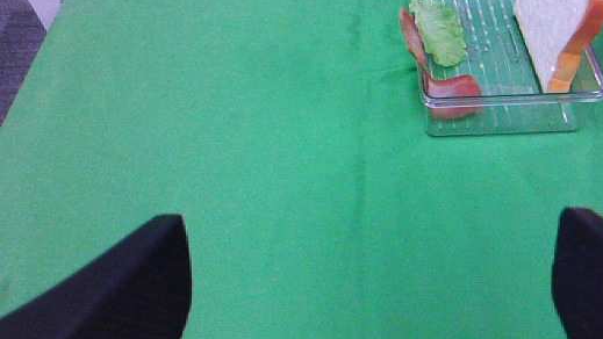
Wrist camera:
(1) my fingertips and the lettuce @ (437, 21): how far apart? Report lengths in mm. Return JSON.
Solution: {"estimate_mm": 420}
